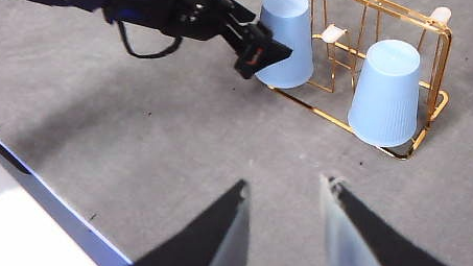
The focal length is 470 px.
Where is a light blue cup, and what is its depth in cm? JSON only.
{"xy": [383, 111], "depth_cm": 50.5}
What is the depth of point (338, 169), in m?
0.577
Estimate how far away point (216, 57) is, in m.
0.707
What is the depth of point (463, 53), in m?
0.680
